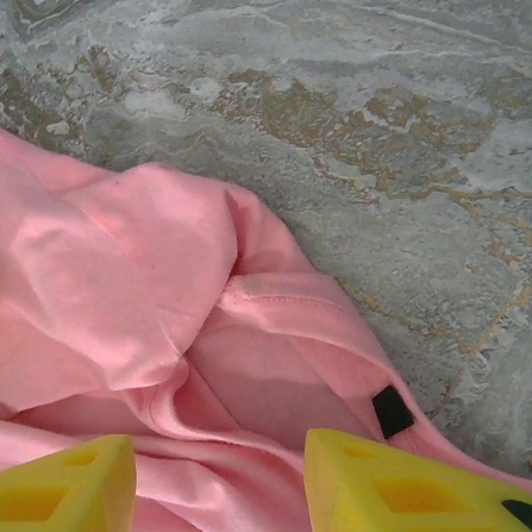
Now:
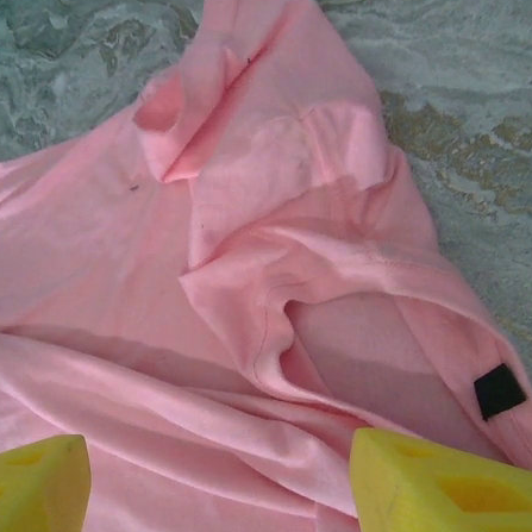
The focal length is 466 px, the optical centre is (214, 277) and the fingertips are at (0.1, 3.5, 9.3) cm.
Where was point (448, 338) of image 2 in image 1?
[337, 360]
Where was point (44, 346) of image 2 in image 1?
out of view
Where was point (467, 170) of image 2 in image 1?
[344, 154]
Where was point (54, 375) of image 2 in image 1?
out of view
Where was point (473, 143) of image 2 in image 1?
[348, 122]
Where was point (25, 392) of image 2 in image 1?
out of view
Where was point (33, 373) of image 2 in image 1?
out of view
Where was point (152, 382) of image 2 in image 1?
[48, 437]
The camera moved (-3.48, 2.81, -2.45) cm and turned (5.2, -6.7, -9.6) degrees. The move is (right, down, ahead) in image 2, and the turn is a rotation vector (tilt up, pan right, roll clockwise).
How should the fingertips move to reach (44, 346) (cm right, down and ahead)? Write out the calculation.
Same point in image 1: out of view, so can't triangulate
Depth by eye ≈ 30.2 cm
Right of the camera = (x - centre x) * depth / focal length = (44 - 214) * 30.2 / 466 = -11.0 cm
Down from the camera = (y - centre y) * depth / focal length = (346 - 277) * 30.2 / 466 = 4.5 cm
Offset = (right, down, depth) - fingertips = (-11.0, 4.5, 30.2) - (0.1, 3.5, 9.3) = (-11.1, 1.0, 20.9) cm
Between the fingers? no
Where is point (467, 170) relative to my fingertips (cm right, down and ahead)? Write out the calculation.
Same point in image 1: (344, 154)
Lens distortion: small
Without the rotation = (344, 154) rotated by (-5.2, 6.7, 9.6) degrees = (418, 222)
Parallax in y = 222 - 170 = 52 px
Pixels from centre = 222 - 277 = -55 px
Depth = (focal length * move down - pixels from centre * move ahead) / parallax = (466 * 2.81 - (-55) * (-2.45)) / 52 = (1309.46 - 134.75) / 52 = 1174.71 / 52 = 22.6 cm
Right of the camera = (x - centre x) * depth / focal length = (467 - 214) * 22.6 / 466 = 12.3 cm
Down from the camera = (y - centre y) * depth / focal length = (170 - 277) * 22.6 / 466 = -5.2 cm
Offset = (right, down, depth) - fingertips = (12.3, -5.2, 22.6) - (0.1, 3.5, 9.3) = (12.2, -8.7, 13.3) cm
Between the fingers? no
